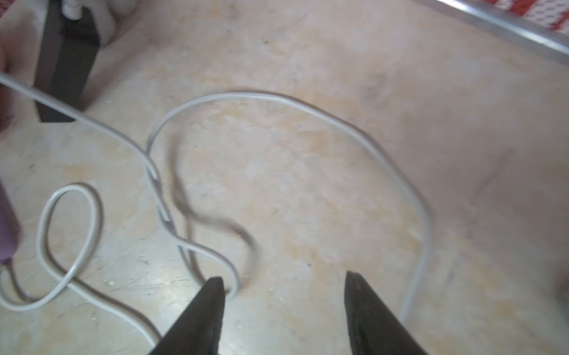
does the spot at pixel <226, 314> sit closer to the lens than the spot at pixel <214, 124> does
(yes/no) yes
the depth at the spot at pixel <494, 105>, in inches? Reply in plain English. Approximately 9.1 inches.
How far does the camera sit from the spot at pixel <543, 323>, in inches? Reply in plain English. Its depth is about 7.8 inches.
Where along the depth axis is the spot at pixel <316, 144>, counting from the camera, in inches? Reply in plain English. Maybe 10.1 inches.
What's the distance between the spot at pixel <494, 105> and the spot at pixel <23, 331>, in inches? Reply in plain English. Approximately 22.6 inches.
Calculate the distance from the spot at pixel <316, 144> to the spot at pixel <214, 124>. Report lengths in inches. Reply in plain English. Somewhere around 5.1 inches.
